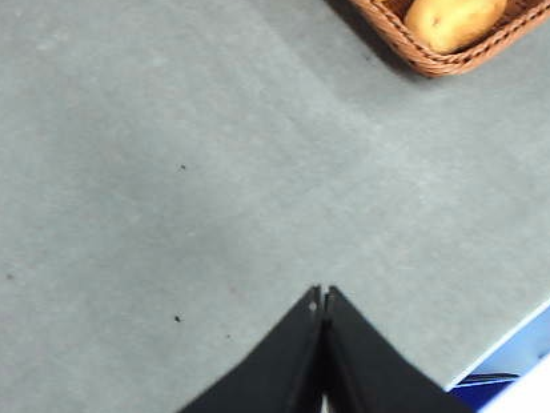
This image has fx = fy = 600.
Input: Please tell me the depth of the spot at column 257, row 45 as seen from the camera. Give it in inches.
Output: It's 20.8 in away.
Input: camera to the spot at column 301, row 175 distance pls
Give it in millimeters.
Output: 479 mm or so.
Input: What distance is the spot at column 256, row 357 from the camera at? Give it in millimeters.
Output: Its depth is about 99 mm.
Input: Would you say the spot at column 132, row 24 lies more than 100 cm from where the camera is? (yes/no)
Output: no
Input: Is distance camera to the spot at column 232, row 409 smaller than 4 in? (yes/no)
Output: yes
